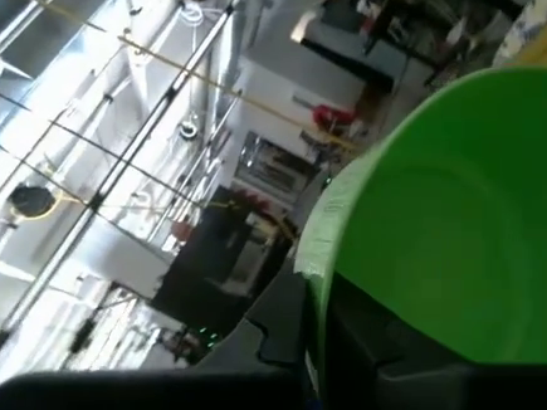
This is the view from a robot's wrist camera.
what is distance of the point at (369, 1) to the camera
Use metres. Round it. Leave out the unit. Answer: 3.80
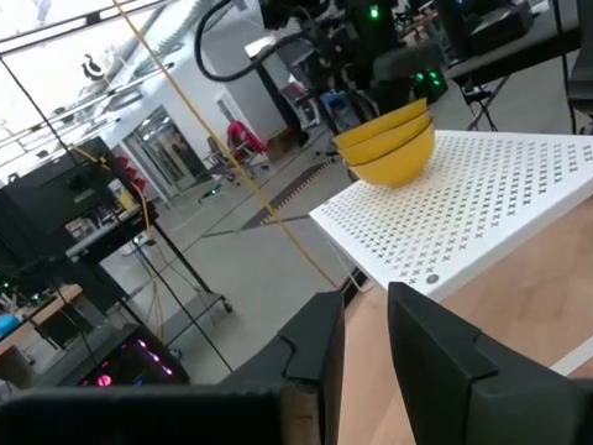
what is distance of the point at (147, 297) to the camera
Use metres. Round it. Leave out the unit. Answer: 3.12
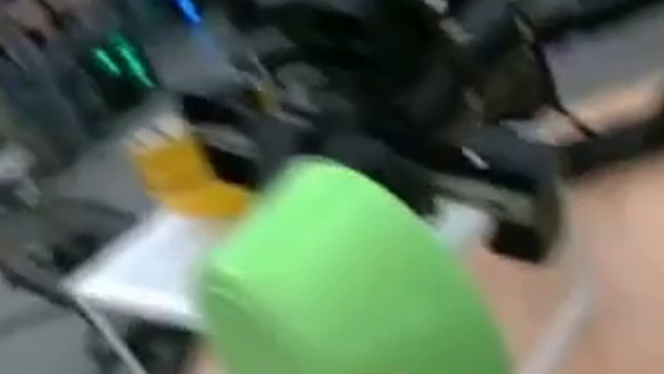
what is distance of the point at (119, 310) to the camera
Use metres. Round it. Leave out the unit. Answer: 0.58
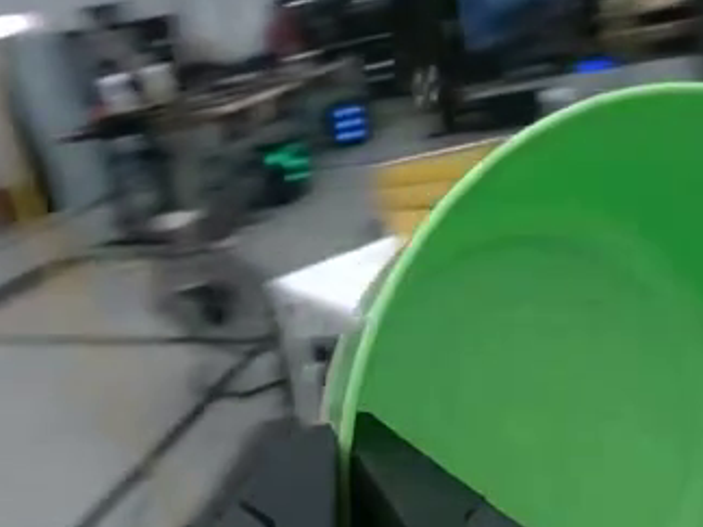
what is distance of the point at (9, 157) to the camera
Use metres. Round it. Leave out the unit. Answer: 4.96
